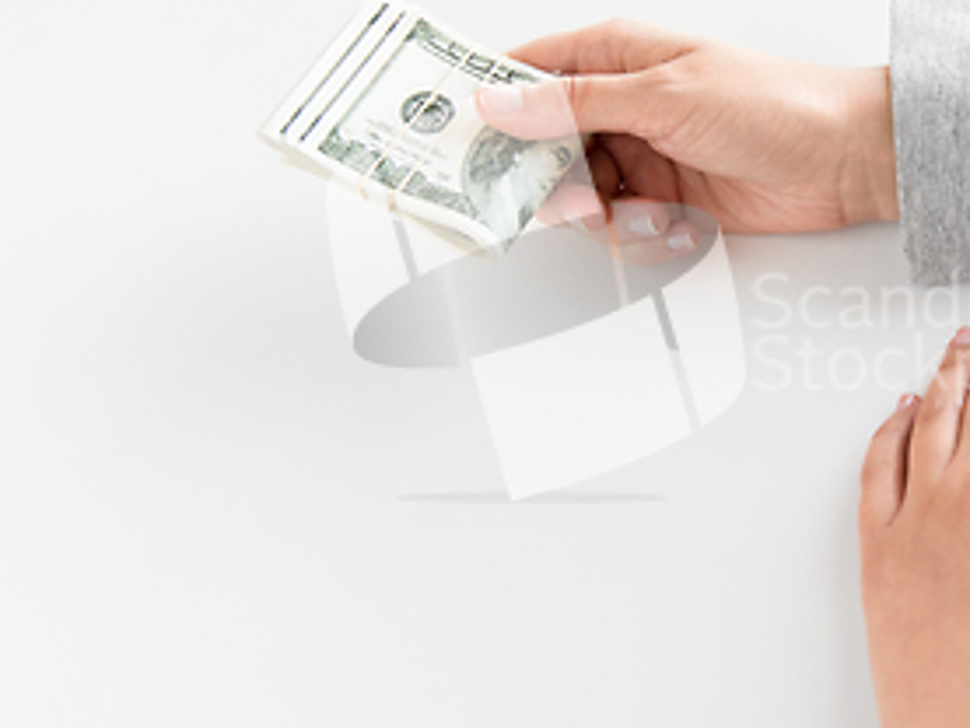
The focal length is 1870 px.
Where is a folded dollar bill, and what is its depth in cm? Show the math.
Pixel: (418, 127)
Edge pixels: (313, 68), (544, 197)
Apparent size = sqrt((544 - 313)^2 + (197 - 68)^2) = 265 px
Real size ≈ 9.0 cm
Distance = focal length * real size / apparent size = 1870 * 9.0 / 265 = 63.5 cm
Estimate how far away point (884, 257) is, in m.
0.65
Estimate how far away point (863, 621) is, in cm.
58.6
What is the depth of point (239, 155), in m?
0.69
